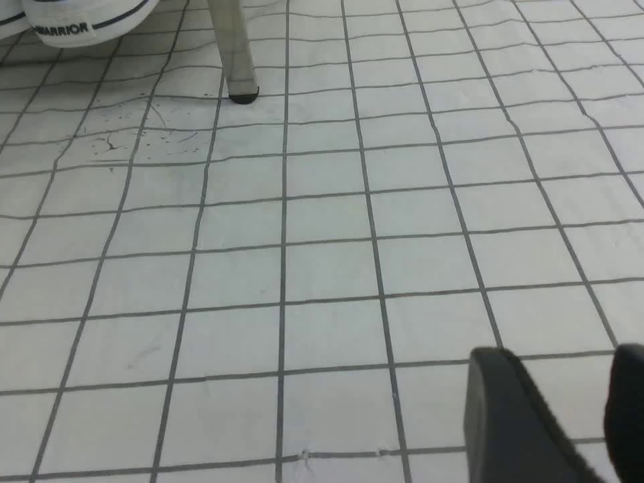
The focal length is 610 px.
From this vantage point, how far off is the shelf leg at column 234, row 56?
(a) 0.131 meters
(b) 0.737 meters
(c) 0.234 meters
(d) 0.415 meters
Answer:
d
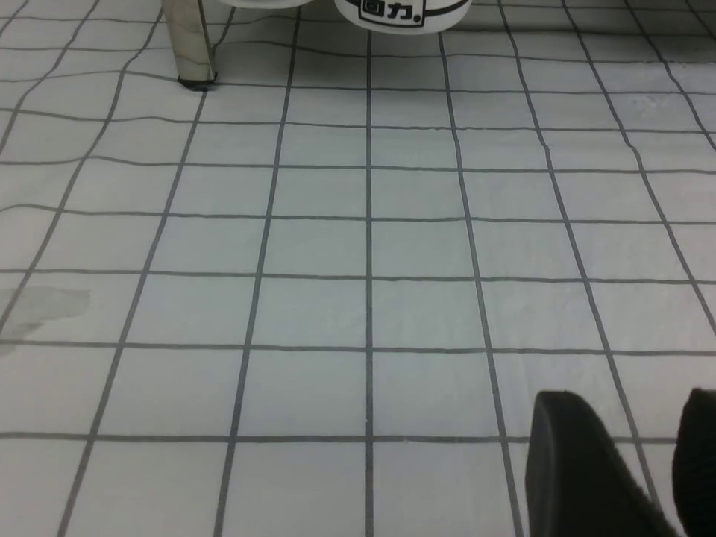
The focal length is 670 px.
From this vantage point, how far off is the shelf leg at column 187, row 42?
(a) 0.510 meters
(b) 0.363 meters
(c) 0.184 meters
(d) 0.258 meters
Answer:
b
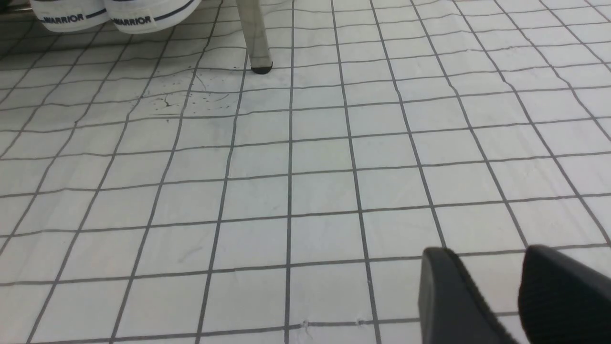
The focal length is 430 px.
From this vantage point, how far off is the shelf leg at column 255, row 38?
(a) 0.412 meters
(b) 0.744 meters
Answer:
a
